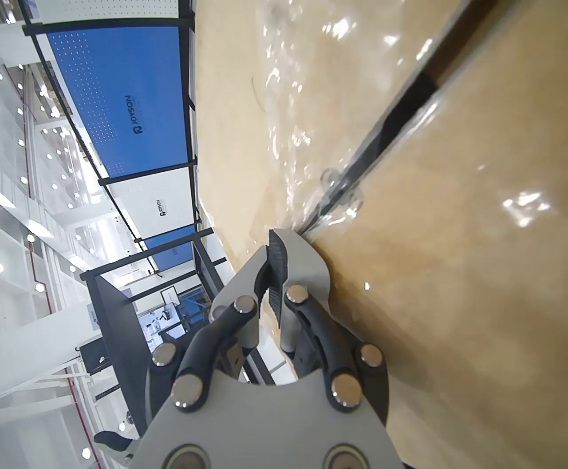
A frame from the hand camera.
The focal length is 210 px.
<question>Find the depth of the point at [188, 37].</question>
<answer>approx. 1.60 m</answer>
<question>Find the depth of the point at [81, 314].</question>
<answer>approx. 2.83 m</answer>
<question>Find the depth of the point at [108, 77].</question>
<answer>approx. 1.52 m</answer>
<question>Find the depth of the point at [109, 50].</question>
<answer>approx. 1.41 m</answer>
